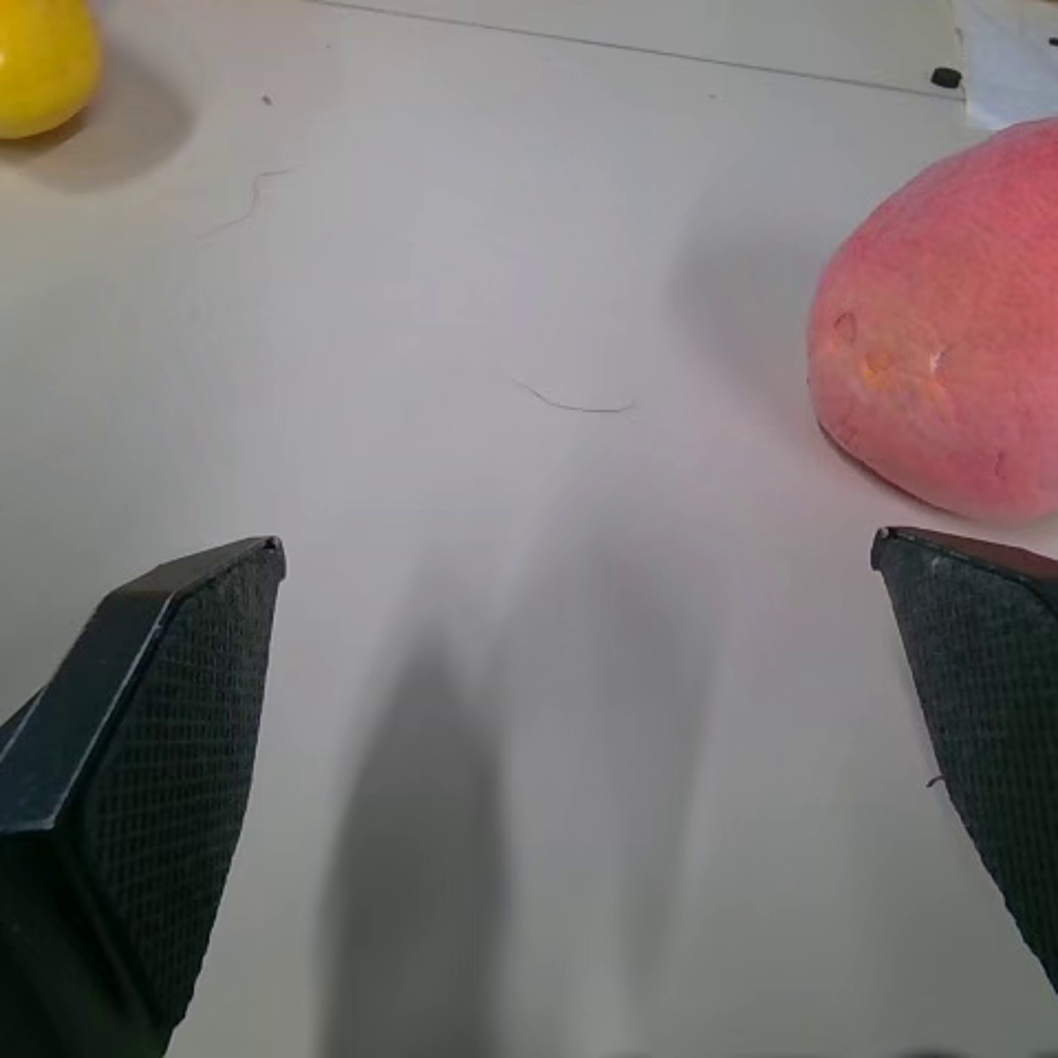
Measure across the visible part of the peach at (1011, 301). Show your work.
Actual span: about 6.7 cm
Edges: (1011, 128), (1011, 521)
Span in pixels = 521 - 128 = 393 px
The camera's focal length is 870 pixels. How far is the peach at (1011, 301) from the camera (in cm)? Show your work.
Distance from the camera = focal length * actual span / span in pixels = 870 * 6.7 / 393 = 14.8 cm
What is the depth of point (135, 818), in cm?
6.4
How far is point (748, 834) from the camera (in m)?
0.118
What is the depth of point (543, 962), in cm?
10.6
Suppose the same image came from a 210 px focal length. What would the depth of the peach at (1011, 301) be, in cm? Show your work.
Distance from the camera = focal length * actual span / span in pixels = 210 * 6.7 / 393 = 3.6 cm
